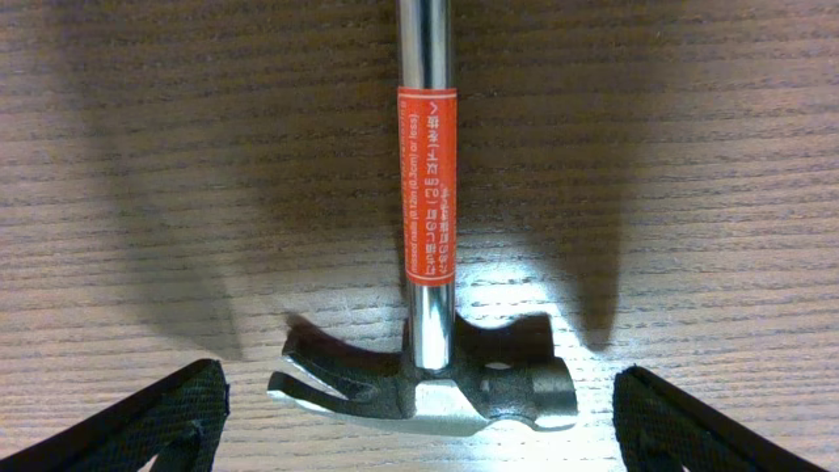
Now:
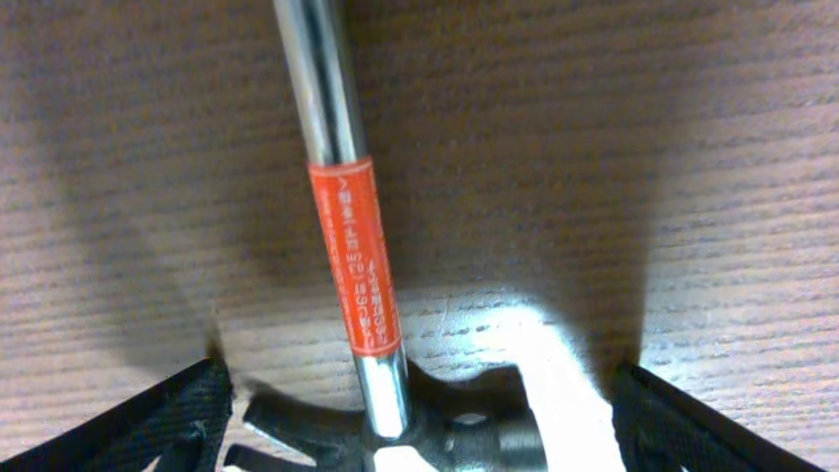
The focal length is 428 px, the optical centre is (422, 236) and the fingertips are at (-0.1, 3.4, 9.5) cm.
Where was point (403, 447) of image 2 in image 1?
[444, 381]
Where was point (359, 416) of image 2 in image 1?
[392, 358]
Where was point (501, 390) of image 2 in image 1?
[527, 340]
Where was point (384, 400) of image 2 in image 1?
[433, 331]
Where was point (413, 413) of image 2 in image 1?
[454, 349]
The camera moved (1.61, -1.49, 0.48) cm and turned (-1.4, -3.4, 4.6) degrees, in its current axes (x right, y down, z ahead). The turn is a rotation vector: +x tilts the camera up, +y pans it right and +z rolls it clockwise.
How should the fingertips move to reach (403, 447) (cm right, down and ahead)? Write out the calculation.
In image 1: (444, 381)
Lens distortion: small
Corrected for the turn = (444, 381) rotated by (1.4, 3.4, -4.6) degrees = (480, 367)
Shift in y = 367 - 447 = -80 px
Pixels from centre = 367 - 236 = 131 px
Depth = (focal length * move down - pixels from centre * move ahead) / shift = (428 * (-1.49) - 131 * 0.48) / (-80) = (-637.72 - 62.88) / (-80) = -700.6 / (-80) = 8.8 cm
Right of the camera = (x - centre x) * depth / focal length = (403 - 422) * 8.8 / 428 = -0.4 cm
Down from the camera = (y - centre y) * depth / focal length = (447 - 236) * 8.8 / 428 = 4.3 cm
From the fingertips = (right, down, depth) - fingertips = (-0.4, 4.3, 8.8) - (-0.1, 3.4, 9.5) = (-0.3, 0.9, -0.7) cm
Between the fingers? yes
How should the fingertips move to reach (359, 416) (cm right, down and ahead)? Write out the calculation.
In image 1: (392, 358)
Lens distortion: small
Corrected for the turn = (392, 358) rotated by (1.4, 3.4, -4.6) degrees = (427, 348)
Shift in x = 427 - 359 = 68 px
Pixels from centre = 427 - 422 = 5 px
Depth = (focal length * move right - pixels from centre * move ahead) / shift = (428 * 1.61 - 5 * 0.48) / 68 = (689.08 - 2.4) / 68 = 686.68 / 68 = 10.1 cm
Right of the camera = (x - centre x) * depth / focal length = (359 - 422) * 10.1 / 428 = -1.5 cm
Down from the camera = (y - centre y) * depth / focal length = (416 - 236) * 10.1 / 428 = 4.2 cm
From the fingertips = (right, down, depth) - fingertips = (-1.5, 4.2, 10.1) - (-0.1, 3.4, 9.5) = (-1.4, 0.8, 0.6) cm
Between the fingers? maybe
